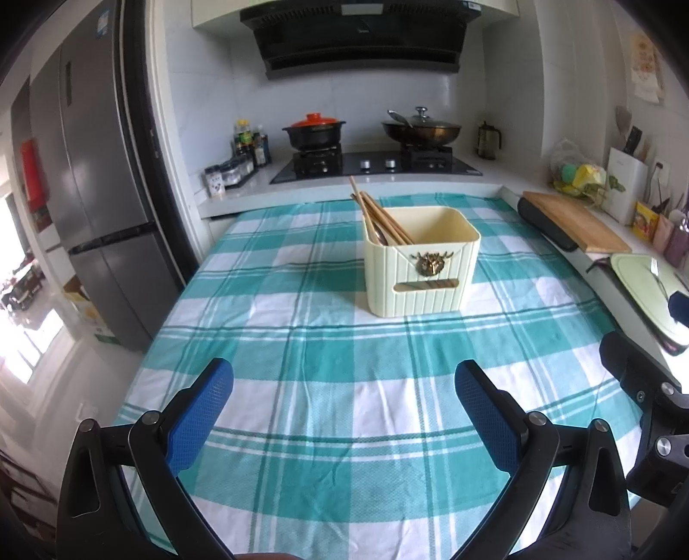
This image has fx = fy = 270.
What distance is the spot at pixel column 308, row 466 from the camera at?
Approximately 23 cm.
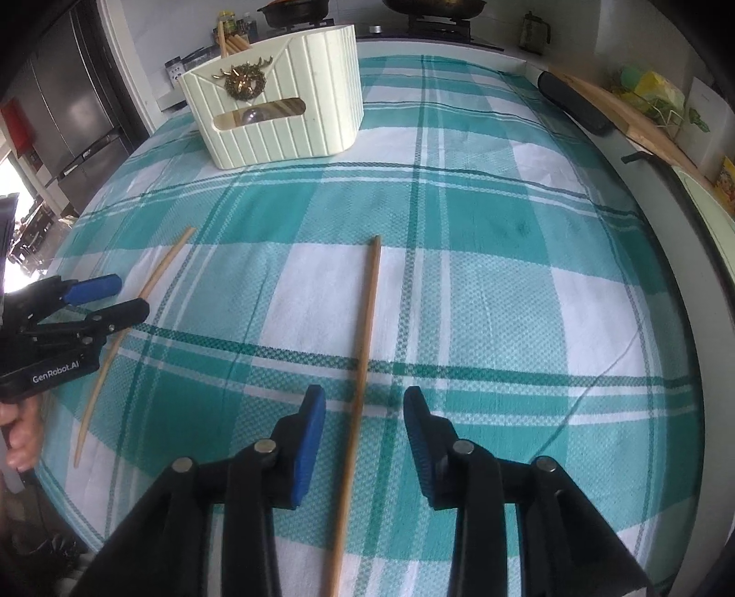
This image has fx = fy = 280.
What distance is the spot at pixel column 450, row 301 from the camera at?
Approximately 15 cm.
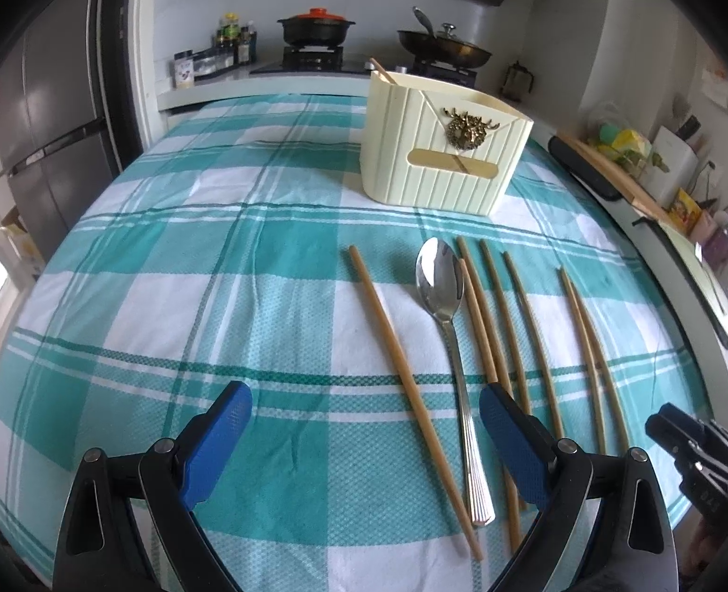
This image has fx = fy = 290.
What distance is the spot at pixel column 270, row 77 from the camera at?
Approximately 53 cm.
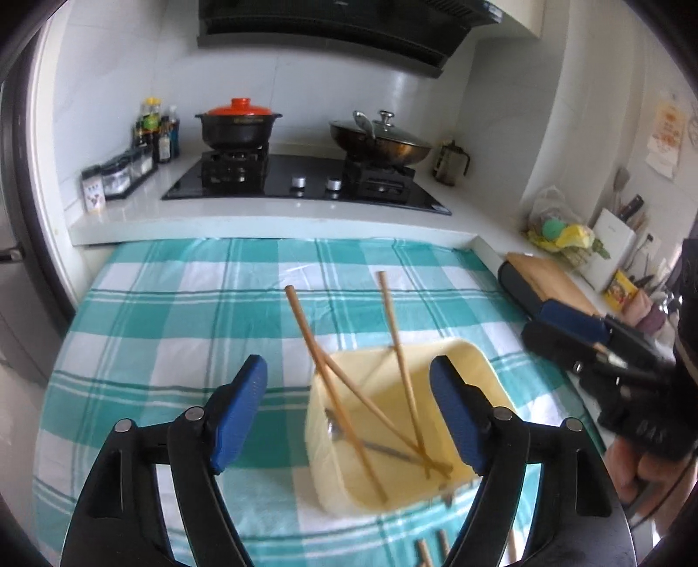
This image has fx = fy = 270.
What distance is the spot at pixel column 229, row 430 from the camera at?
Approximately 7 cm.
